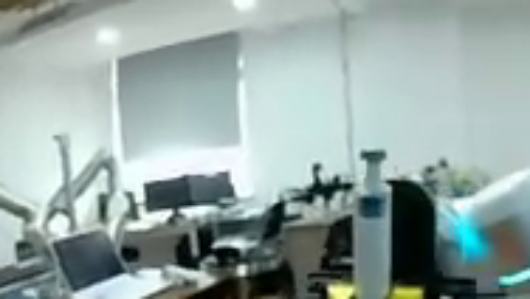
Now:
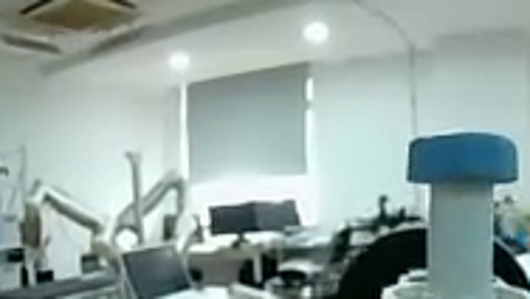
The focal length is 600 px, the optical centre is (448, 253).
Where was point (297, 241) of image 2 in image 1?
[232, 213]
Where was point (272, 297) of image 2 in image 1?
[207, 277]
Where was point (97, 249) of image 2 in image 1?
[30, 237]
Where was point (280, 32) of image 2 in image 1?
[208, 2]
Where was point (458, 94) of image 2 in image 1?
[390, 58]
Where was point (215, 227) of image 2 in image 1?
[150, 203]
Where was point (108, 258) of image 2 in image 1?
[41, 246]
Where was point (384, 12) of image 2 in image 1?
out of view
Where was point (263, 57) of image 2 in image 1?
[192, 28]
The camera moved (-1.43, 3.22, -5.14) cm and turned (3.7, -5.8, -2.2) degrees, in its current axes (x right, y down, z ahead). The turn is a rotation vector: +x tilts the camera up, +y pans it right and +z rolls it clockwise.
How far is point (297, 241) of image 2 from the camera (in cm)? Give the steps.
In image 1: (232, 213)
Lens distortion: too large to triangulate
Depth by eye ~ 541.1 cm
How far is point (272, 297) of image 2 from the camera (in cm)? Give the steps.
In image 1: (207, 277)
Lens distortion: too large to triangulate
Depth by eye ~ 241.0 cm
